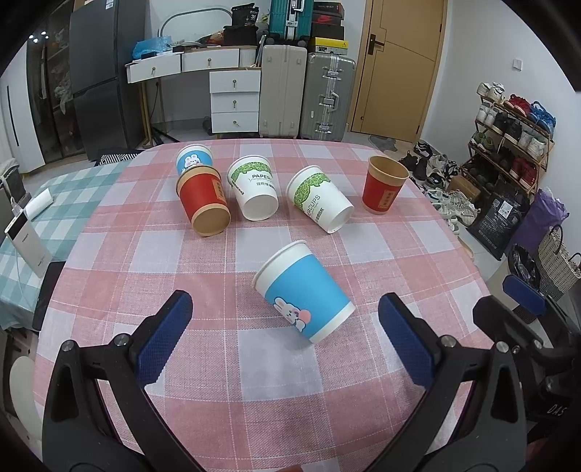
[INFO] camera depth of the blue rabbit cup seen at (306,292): 7 in.
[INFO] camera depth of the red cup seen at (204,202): 11 in.
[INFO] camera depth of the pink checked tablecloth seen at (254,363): 7 in.
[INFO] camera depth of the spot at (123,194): 14 in.
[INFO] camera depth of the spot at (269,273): 8 in.
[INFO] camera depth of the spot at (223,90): 50 in.
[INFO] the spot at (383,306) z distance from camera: 4 in.
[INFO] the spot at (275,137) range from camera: 63 in.
